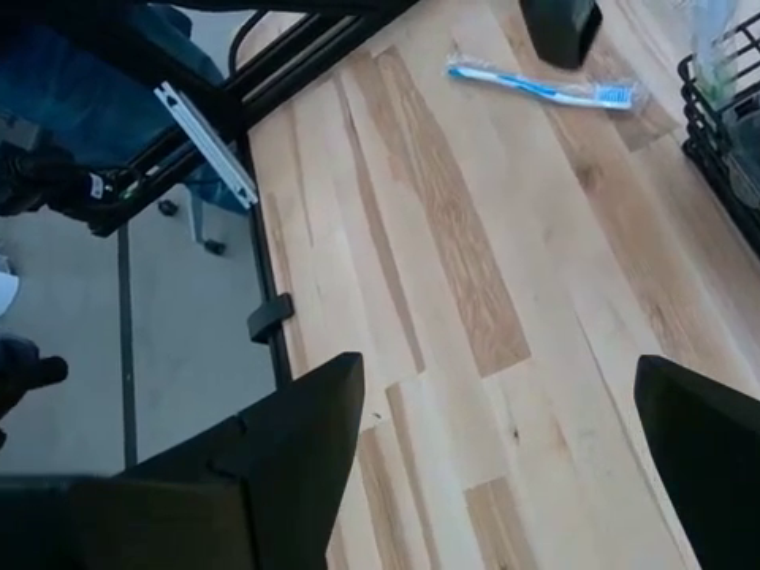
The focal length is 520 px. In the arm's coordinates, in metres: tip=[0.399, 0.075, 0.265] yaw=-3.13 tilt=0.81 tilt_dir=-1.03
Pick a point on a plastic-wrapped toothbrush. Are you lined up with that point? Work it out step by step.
Plastic-wrapped toothbrush: at (618, 95)
Going straight down, the gripper lands at: (659, 429)
Gap right in the image ≈ -0.001 m
Gap up in the image ≈ 0.258 m
Image right, in the arm's axes = (cos(yaw), sin(yaw)) = (cos(-3.13), sin(-3.13)) = (-1.000, -0.012)
Image up, in the arm's axes = (-sin(yaw), cos(yaw)) = (0.012, -1.000)
Move = gap right · image right + gap up · image up = -0.001 · (-1.000, -0.012) + 0.258 · (0.012, -1.000) = (0.004, -0.258) m
Goal = tip + move = (0.399, 0.075) + (0.004, -0.258) = (0.403, -0.183) m
Distance to move = √(0.004² + (-0.258)²) = 0.258 m
Lined up (within 0.02 m)? 0.258 ≥ 0.02, so no
